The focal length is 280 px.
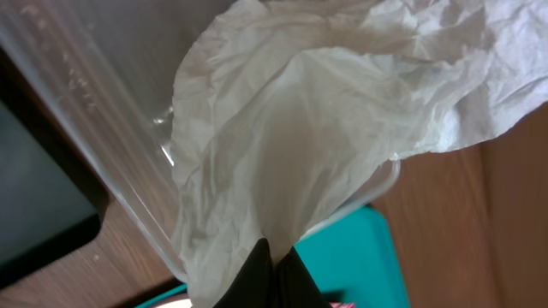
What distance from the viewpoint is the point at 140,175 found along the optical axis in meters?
0.272

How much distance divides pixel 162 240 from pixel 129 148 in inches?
4.16

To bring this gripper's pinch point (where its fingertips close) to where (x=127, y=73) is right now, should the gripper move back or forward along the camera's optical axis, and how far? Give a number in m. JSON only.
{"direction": "forward", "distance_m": 0.148}

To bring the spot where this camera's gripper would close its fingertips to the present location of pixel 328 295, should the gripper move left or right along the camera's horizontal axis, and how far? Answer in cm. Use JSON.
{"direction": "right", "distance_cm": 7.2}

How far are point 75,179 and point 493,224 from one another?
1.707 feet

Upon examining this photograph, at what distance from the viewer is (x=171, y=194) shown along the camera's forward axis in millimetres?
285

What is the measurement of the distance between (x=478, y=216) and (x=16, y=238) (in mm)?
555

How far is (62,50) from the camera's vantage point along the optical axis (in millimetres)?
228

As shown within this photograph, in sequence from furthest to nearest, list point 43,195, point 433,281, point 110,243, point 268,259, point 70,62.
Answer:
point 433,281 → point 110,243 → point 43,195 → point 70,62 → point 268,259

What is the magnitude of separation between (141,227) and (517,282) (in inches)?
20.38

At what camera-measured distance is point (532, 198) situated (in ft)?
1.052

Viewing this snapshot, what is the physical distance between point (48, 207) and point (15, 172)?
40mm

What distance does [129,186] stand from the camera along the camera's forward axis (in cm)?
27.2

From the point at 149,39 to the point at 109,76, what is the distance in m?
0.048

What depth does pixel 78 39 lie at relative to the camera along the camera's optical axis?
228 mm

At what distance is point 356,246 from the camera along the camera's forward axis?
0.357m

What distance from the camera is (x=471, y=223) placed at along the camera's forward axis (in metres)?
0.400

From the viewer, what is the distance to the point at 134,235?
11.34 inches

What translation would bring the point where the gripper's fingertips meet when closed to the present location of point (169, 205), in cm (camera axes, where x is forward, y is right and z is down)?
(19.2, -10.9, 1.9)

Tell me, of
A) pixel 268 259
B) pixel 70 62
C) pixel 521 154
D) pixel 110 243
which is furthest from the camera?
pixel 521 154

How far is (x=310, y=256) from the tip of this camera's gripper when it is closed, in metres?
0.269

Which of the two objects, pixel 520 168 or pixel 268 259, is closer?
pixel 268 259

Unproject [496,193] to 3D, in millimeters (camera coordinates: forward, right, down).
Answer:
(367, 295, 52)

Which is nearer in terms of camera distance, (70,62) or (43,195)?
(70,62)

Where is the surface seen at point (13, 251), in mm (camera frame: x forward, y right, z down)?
(261, -248, 92)

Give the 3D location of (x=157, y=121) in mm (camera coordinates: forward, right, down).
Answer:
(261, -110, -32)

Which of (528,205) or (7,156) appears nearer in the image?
(7,156)
